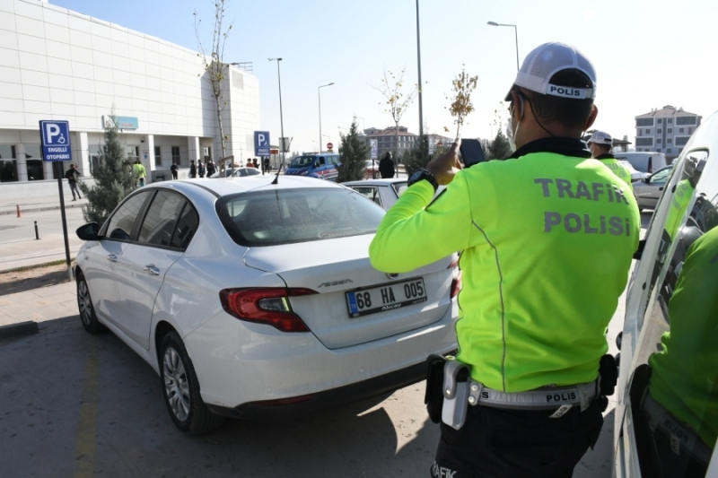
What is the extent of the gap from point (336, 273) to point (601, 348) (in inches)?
66.8

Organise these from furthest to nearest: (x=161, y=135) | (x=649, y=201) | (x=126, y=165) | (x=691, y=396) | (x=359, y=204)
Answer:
(x=161, y=135) > (x=649, y=201) > (x=126, y=165) > (x=359, y=204) > (x=691, y=396)

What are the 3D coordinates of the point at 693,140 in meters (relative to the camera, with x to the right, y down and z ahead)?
(1.50, -0.44, 2.45)

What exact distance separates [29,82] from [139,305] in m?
33.8

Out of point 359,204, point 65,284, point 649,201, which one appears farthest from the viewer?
point 649,201

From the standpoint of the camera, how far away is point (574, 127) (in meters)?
1.67

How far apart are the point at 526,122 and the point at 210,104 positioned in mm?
52139

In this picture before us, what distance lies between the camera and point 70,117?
113 feet

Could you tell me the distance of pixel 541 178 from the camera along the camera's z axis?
1.53m

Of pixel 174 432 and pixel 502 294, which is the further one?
pixel 174 432

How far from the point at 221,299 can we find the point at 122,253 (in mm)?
1921

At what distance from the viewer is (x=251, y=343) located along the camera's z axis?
3004mm

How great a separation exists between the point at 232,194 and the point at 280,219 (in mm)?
448

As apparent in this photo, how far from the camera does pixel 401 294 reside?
3.40 m

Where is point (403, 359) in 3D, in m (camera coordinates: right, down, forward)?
(0.27, 0.73, 3.34)

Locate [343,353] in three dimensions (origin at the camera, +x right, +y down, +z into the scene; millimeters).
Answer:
(-89, 654, 3113)

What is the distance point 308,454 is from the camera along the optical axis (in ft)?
11.4

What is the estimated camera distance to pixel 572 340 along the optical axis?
1.59 m

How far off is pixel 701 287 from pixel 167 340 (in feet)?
10.6

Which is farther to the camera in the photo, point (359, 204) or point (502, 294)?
point (359, 204)

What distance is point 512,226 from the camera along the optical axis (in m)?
1.51

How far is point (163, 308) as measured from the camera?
372 centimetres

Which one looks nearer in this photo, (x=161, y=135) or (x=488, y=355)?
(x=488, y=355)
